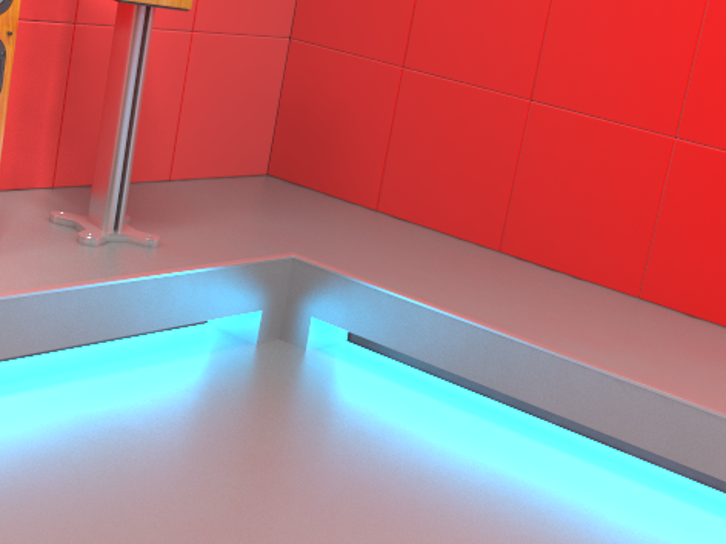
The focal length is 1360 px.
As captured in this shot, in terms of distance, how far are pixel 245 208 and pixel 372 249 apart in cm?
49

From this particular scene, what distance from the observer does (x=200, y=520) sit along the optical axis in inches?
107

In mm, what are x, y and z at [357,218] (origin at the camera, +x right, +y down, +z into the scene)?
(-17, -176, 4493)

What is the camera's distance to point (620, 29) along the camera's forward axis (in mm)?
4062

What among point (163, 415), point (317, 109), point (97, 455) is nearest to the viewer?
point (97, 455)

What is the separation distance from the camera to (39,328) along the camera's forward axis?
3.16 m

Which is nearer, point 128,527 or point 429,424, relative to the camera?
point 128,527

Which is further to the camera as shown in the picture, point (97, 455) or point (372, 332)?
point (372, 332)

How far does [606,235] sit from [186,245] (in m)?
1.29

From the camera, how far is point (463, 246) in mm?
4382

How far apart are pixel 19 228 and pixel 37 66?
1.89 ft

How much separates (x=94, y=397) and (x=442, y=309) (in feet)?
3.05

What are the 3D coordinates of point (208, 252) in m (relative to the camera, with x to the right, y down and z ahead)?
(-0.42, -0.05, 3.73)

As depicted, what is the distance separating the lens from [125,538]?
2.59 metres

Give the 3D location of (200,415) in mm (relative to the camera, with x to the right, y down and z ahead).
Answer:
(-384, 340, 3255)

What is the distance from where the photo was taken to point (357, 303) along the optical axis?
12.3 ft

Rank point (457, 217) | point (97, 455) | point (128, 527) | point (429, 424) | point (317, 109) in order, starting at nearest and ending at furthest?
point (128, 527), point (97, 455), point (429, 424), point (457, 217), point (317, 109)

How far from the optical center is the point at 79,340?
10.8ft

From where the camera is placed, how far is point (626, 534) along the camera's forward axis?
303 centimetres

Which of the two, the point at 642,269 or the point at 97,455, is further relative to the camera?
the point at 642,269

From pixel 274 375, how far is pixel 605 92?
1.36 meters

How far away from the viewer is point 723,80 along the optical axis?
153 inches

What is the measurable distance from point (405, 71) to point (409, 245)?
0.65 metres
